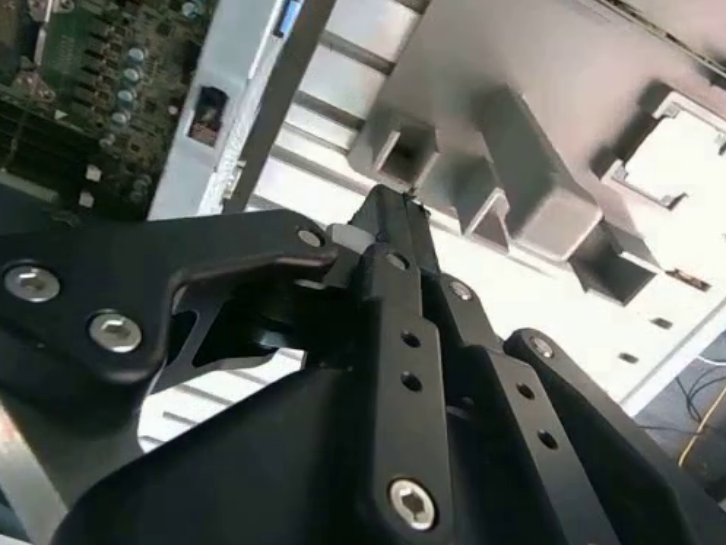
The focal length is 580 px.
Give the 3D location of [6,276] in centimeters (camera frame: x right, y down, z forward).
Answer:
(-4.4, 0.1, 7.0)

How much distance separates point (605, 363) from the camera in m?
0.467

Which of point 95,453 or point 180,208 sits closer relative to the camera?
point 95,453

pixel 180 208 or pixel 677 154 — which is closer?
pixel 180 208

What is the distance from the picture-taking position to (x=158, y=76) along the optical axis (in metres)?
0.328

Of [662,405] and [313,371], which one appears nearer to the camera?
[313,371]

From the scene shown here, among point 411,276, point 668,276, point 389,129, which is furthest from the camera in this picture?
point 668,276

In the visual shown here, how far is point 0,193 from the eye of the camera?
35.3 cm

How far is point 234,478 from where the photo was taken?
0.065m

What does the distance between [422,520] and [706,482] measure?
2.168 metres

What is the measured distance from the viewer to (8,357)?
0.065 metres

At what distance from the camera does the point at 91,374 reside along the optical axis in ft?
0.211

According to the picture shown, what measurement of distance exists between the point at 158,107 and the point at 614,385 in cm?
40.4

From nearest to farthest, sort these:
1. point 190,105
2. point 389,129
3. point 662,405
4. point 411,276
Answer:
point 411,276 → point 190,105 → point 389,129 → point 662,405

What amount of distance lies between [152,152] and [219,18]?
0.207 meters

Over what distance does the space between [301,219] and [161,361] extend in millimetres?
52

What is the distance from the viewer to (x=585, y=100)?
0.342 metres

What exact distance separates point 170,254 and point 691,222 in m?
0.400

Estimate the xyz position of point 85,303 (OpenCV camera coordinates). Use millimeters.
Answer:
(-35, 4, 72)

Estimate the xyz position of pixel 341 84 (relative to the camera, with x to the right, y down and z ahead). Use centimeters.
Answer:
(-1.3, -11.4, 34.6)

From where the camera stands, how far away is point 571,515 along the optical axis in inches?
2.85

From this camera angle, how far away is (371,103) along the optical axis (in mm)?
352

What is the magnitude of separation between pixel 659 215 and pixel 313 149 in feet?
0.763
